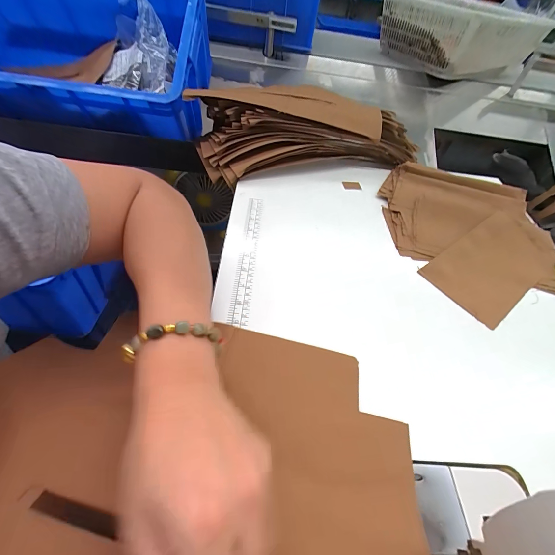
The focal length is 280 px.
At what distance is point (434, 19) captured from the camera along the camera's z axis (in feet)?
2.433

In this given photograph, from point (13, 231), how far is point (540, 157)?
3.741 feet

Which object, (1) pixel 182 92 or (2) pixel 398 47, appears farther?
(2) pixel 398 47

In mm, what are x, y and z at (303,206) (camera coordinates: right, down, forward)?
(44, -120, 471)

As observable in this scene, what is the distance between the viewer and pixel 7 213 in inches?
7.53

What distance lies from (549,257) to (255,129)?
1.644ft

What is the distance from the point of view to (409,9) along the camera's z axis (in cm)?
70.8

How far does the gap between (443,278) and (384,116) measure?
0.336 metres

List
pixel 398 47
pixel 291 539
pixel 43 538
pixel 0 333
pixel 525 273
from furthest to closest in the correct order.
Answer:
pixel 398 47 > pixel 525 273 > pixel 0 333 > pixel 291 539 > pixel 43 538

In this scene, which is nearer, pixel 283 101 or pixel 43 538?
pixel 43 538

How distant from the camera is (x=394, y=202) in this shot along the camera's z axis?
469 mm

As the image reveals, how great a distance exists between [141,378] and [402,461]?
225mm

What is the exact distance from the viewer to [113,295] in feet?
2.402

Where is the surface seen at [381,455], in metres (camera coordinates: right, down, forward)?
(0.091, 0.155, 0.243)

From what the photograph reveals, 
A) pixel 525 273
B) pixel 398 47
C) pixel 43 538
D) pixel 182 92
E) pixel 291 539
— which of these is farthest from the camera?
pixel 398 47

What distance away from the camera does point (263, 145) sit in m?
0.476

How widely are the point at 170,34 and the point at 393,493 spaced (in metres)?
0.872

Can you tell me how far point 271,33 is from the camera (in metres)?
0.720

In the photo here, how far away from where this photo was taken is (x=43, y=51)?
66.1 cm

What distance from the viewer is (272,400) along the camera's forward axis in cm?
26.2

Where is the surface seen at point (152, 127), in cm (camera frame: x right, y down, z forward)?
(-23.8, -28.7, 53.4)

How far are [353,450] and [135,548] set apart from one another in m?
0.177

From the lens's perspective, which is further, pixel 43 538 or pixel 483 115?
pixel 483 115
